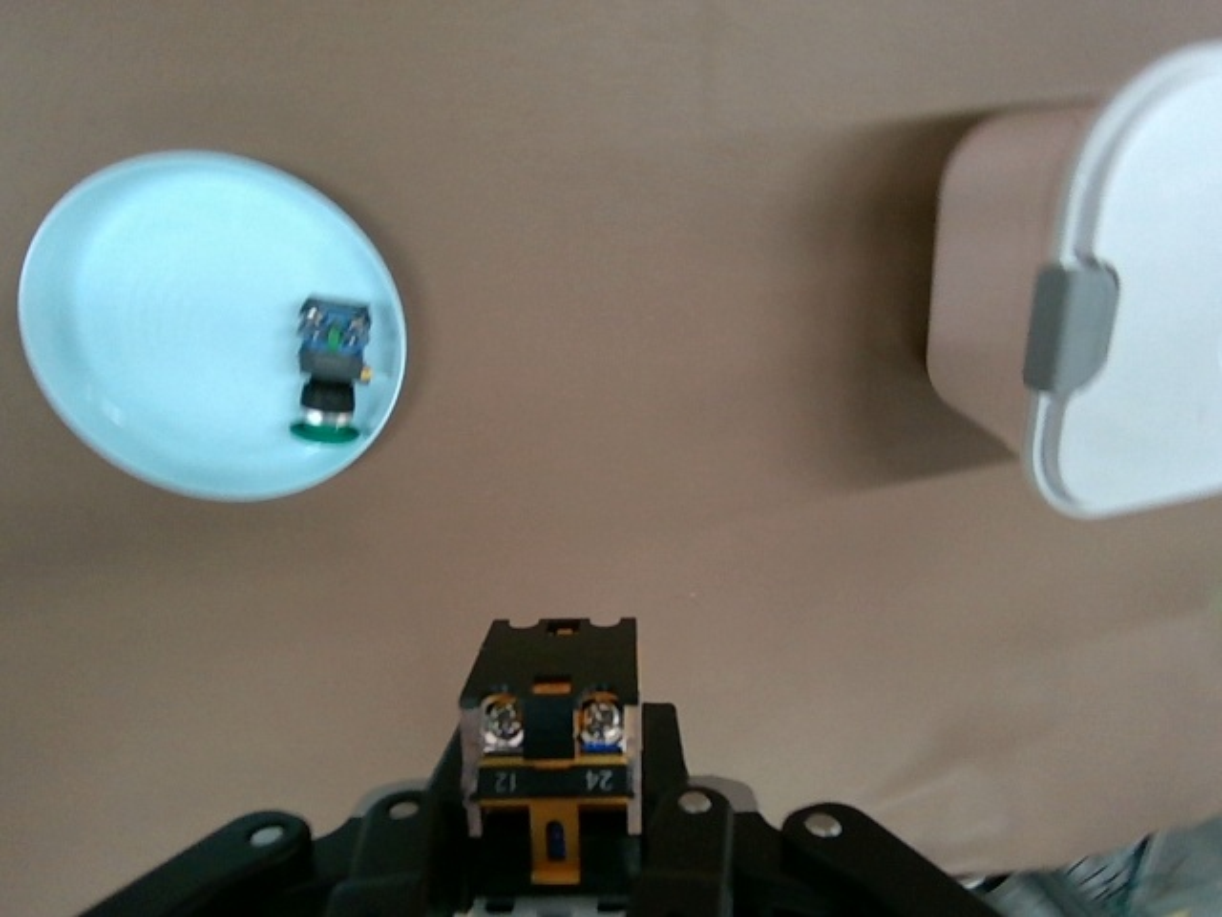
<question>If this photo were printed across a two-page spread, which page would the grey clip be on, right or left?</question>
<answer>right</answer>
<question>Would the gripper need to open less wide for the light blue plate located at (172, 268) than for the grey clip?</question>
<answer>no</answer>
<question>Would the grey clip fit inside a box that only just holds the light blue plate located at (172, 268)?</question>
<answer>yes</answer>
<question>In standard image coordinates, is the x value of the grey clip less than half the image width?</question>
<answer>no</answer>
